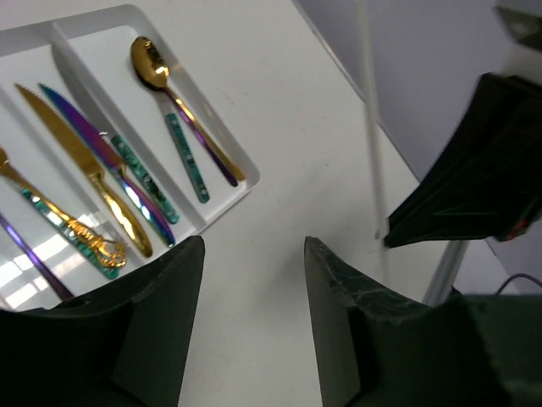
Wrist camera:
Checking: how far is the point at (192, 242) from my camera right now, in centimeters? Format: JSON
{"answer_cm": 13.4}

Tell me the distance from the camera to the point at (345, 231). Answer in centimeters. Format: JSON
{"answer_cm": 53.1}

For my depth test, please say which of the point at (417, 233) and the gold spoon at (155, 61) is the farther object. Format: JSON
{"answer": "gold spoon at (155, 61)"}

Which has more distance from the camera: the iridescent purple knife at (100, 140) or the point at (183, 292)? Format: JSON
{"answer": "iridescent purple knife at (100, 140)"}

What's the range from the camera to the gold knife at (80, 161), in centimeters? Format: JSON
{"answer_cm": 33.9}

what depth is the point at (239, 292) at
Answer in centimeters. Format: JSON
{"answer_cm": 40.5}

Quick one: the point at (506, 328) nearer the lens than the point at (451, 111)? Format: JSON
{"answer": true}

